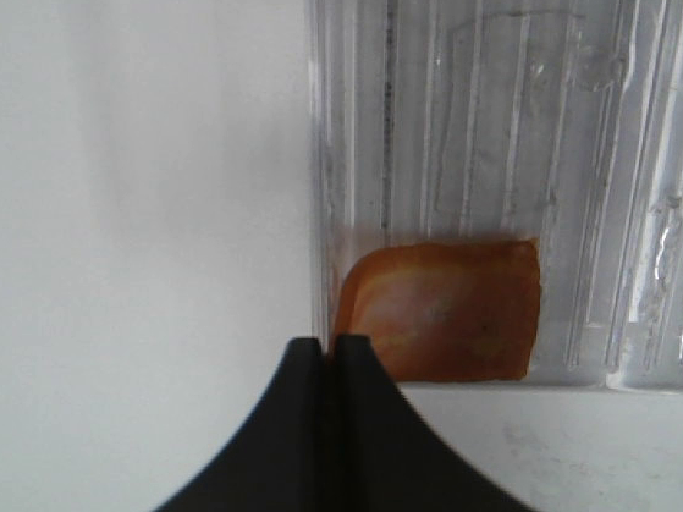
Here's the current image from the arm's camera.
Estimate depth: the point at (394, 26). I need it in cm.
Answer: Depth: 14.6 cm.
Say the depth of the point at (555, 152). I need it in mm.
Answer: 157 mm, roughly.
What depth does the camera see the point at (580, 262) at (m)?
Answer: It's 0.169 m away.
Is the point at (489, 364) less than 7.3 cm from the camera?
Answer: no
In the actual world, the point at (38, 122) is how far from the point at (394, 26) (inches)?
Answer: roughly 3.8 in
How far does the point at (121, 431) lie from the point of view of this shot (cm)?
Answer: Maybe 19.5 cm.
